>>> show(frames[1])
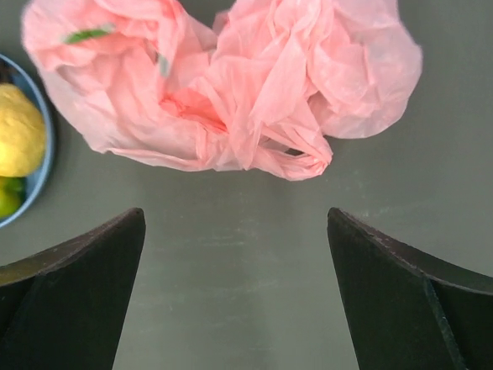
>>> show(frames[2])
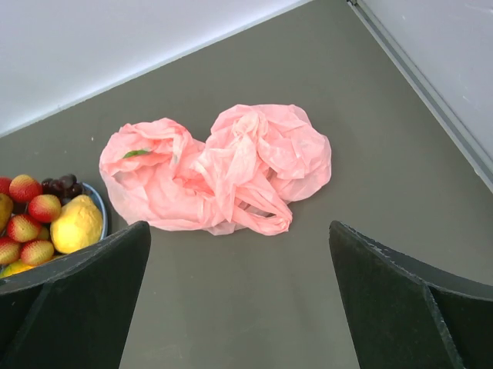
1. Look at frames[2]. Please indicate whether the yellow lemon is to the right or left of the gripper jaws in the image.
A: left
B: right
A
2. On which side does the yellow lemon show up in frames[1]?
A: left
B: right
A
